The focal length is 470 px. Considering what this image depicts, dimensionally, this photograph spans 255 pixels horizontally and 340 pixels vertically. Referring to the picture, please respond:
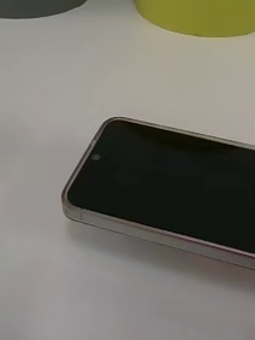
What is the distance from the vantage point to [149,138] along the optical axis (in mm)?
287

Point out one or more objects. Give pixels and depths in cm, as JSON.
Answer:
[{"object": "black phone", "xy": [226, 185], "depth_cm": 26.0}]

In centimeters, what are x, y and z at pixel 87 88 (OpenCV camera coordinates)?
(-3.4, -6.8, 39.2)

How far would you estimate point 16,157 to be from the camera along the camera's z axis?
0.329 metres

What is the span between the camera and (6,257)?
0.886ft

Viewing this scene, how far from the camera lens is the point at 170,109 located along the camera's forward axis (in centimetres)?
37.3

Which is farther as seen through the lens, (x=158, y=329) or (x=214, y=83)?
(x=214, y=83)

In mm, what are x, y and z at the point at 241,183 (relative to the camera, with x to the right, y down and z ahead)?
(62, 7, 261)

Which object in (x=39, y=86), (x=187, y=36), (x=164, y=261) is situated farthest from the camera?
(x=187, y=36)

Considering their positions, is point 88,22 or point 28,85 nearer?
point 28,85

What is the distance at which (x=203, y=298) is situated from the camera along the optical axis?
0.255 m

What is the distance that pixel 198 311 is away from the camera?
24.9cm

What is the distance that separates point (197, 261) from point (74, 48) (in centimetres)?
25.4

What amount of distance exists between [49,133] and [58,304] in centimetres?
13.6

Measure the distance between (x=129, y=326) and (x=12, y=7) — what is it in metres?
0.358

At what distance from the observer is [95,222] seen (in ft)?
0.805

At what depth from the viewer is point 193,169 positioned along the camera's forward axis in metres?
0.268
